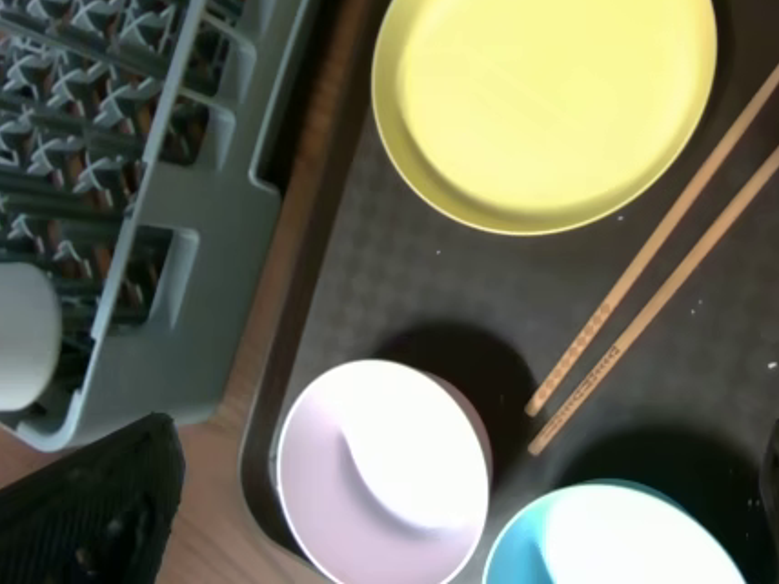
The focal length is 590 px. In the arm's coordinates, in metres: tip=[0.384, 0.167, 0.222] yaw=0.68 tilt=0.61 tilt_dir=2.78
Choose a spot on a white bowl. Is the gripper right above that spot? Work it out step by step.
White bowl: at (383, 450)
Where the gripper would land: (609, 359)
Error right in the picture ≈ -0.131 m
Error up in the picture ≈ -0.057 m
Picture right, in the arm's axes = (cos(yaw), sin(yaw)) = (cos(0.68), sin(0.68)) = (0.778, 0.629)
Picture up, in the arm's axes = (-sin(yaw), cos(yaw)) = (-0.629, 0.778)
Move = error right * picture right + error up * picture up = -0.131 * (0.778, 0.629) + (-0.057) * (-0.629, 0.778) = (-0.066, -0.127) m
Goal = tip + move = (0.384, 0.167) + (-0.066, -0.127) = (0.318, 0.040) m
Length of the move = sqrt((-0.066)^2 + (-0.127)^2) = 0.143 m
Lined up (within 0.02 m)? 0.143 >= 0.02, so no
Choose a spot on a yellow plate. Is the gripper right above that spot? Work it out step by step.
Yellow plate: at (545, 62)
Where the gripper would land: (609, 359)
Error right in the picture ≈ -0.032 m
Error up in the picture ≈ 0.162 m
Picture right, in the arm's axes = (cos(yaw), sin(yaw)) = (cos(0.68), sin(0.68)) = (0.778, 0.629)
Picture up, in the arm's axes = (-sin(yaw), cos(yaw)) = (-0.629, 0.778)
Move = error right * picture right + error up * picture up = -0.032 * (0.778, 0.629) + 0.162 * (-0.629, 0.778) = (-0.127, 0.106) m
Goal = tip + move = (0.384, 0.167) + (-0.127, 0.106) = (0.257, 0.273) m
Length of the move = sqrt((-0.127)^2 + 0.106^2) = 0.165 m
Lined up (within 0.02 m)? 0.165 >= 0.02, so no
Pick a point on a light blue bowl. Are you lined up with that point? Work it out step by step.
Light blue bowl: at (525, 546)
Where the gripper would land: (609, 359)
Error right in the picture ≈ -0.040 m
Error up in the picture ≈ -0.090 m
Picture right, in the arm's axes = (cos(yaw), sin(yaw)) = (cos(0.68), sin(0.68)) = (0.778, 0.629)
Picture up, in the arm's axes = (-sin(yaw), cos(yaw)) = (-0.629, 0.778)
Move = error right * picture right + error up * picture up = -0.040 * (0.778, 0.629) + (-0.090) * (-0.629, 0.778) = (0.025, -0.095) m
Goal = tip + move = (0.384, 0.167) + (0.025, -0.095) = (0.409, 0.072) m
Length of the move = sqrt(0.025^2 + (-0.095)^2) = 0.098 m
Lined up (within 0.02 m)? 0.098 >= 0.02, so no
